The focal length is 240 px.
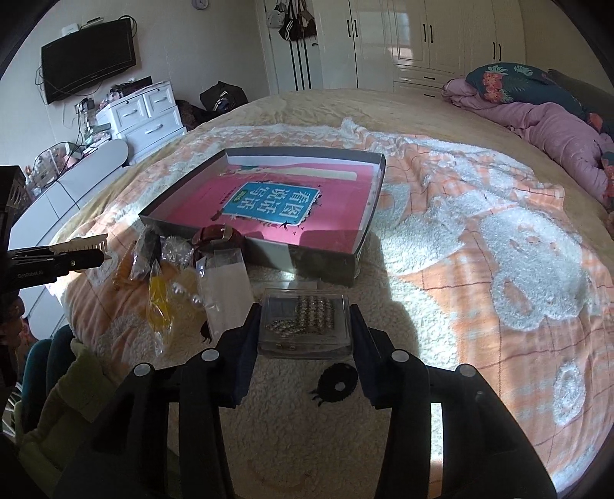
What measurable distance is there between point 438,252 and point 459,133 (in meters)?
0.611

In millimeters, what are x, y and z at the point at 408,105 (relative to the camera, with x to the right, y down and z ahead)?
(474, -675, 853)

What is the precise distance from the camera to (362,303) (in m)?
0.187

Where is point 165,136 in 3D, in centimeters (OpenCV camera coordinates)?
(-97.8, -81.4, 129.8)

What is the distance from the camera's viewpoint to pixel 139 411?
4.2cm

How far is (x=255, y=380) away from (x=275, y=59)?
367.9cm

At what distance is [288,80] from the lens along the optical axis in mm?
2702

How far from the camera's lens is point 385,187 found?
1.030 ft

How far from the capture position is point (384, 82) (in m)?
1.915

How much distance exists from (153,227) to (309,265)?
20.8 centimetres

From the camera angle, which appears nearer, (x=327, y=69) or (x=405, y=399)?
(x=405, y=399)

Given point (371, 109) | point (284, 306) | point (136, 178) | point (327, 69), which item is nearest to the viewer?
point (284, 306)

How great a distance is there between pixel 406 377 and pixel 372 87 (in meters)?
2.753

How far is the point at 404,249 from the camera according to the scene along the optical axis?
8.91 inches

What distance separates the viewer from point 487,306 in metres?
0.154

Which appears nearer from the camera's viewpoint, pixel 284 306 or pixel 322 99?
pixel 284 306

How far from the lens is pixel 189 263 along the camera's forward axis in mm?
217

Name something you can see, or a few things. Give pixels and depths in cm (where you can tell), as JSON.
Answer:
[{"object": "clip", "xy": [83, 243]}, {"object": "pink quilt", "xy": [549, 127]}, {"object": "red bracelet", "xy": [215, 234]}, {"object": "floral pillow", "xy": [514, 83]}, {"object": "shallow grey tray", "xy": [322, 265], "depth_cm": 19.6}]
